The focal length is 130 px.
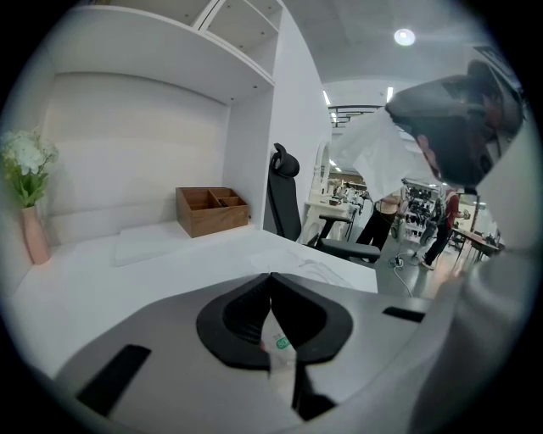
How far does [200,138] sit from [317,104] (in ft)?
5.097

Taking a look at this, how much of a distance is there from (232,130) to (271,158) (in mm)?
330

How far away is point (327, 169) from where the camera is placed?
1.788 meters

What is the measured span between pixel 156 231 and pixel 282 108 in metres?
0.987

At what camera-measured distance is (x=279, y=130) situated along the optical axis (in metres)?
0.759

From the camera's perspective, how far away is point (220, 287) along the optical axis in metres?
0.182

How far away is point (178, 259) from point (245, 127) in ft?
1.547

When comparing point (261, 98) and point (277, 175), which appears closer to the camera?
point (261, 98)

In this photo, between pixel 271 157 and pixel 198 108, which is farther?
pixel 271 157

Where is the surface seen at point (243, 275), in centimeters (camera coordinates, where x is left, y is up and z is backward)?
(5.0, -11.4, -21.9)

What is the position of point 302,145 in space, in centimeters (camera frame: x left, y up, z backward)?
(-29.3, 63.4, -107.1)

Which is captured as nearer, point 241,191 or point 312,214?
point 241,191

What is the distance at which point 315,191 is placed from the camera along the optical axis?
1476 millimetres

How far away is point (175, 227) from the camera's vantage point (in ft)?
1.111

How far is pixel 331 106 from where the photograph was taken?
306.7cm

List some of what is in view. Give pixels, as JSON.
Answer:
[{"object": "pack", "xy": [280, 343]}, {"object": "white wipe", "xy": [373, 157]}]

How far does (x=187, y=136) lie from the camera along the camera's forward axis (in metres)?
0.366

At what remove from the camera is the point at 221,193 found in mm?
441
